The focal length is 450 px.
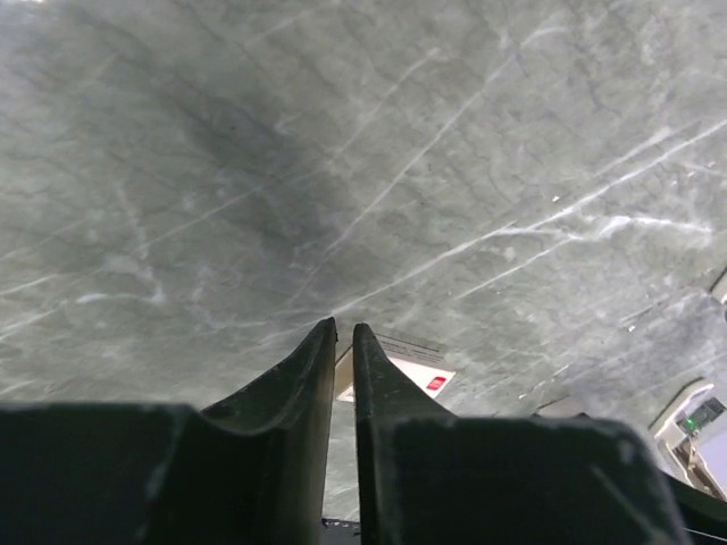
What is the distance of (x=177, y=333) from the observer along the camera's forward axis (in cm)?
15.7

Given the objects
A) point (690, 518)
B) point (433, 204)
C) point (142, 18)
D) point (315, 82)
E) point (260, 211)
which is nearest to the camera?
point (142, 18)

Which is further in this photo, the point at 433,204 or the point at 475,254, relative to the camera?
the point at 475,254

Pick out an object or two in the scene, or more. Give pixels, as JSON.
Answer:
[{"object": "small labelled packet", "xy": [403, 366]}]

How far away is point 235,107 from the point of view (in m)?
0.112

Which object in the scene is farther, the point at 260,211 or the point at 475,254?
the point at 475,254

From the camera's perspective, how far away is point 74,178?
110 mm

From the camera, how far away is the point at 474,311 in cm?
21.3

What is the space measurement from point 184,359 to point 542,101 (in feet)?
0.509

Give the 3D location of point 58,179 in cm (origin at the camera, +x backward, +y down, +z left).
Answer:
(-10.9, -2.4, 7.5)

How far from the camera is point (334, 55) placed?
112mm

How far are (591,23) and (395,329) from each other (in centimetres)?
13.3

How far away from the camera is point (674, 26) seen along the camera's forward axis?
14.2 centimetres

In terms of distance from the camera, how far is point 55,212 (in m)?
0.115

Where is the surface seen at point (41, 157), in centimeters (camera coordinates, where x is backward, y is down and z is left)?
(-10.5, -2.8, 7.6)

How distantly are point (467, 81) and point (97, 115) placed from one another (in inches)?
3.88

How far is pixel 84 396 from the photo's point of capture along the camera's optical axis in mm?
162

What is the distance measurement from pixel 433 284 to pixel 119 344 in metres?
0.120
